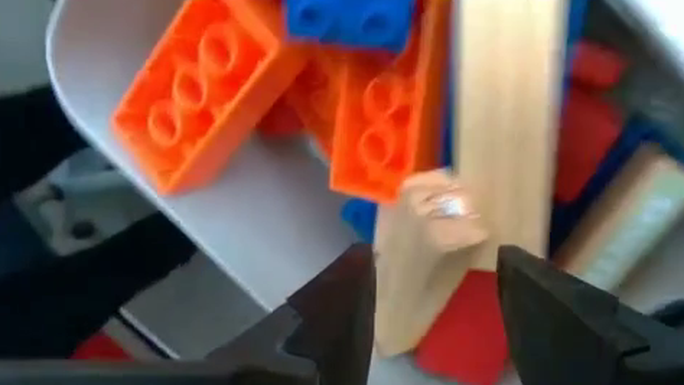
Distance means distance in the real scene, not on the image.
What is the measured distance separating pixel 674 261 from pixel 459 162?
8.3 cm

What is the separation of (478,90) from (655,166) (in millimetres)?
58

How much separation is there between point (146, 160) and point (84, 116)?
0.080ft

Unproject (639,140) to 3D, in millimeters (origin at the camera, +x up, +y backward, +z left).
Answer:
(17, -139, -95)

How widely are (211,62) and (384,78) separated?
0.051m

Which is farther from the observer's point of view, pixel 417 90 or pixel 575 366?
pixel 417 90

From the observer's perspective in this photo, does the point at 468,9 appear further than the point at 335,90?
No

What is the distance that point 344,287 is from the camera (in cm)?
8.2

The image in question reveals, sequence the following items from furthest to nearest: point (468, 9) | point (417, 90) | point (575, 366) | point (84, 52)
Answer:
point (84, 52) > point (417, 90) > point (468, 9) > point (575, 366)

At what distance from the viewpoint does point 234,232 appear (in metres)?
0.164

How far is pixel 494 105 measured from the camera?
11.7cm

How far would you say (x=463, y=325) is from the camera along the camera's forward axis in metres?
0.169

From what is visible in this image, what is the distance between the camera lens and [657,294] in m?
0.141

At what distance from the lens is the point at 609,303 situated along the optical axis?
71 mm

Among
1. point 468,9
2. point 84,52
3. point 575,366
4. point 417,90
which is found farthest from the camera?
point 84,52

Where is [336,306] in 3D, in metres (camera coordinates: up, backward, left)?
(-0.018, -0.075, 0.001)

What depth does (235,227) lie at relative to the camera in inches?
6.50

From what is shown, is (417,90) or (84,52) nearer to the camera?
(417,90)

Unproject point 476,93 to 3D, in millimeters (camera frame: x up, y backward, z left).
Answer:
(26, -118, -35)

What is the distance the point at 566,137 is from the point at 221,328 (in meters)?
1.642

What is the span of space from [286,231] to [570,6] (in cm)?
11.7

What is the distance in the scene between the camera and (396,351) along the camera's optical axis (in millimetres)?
170

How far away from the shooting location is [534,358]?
81mm
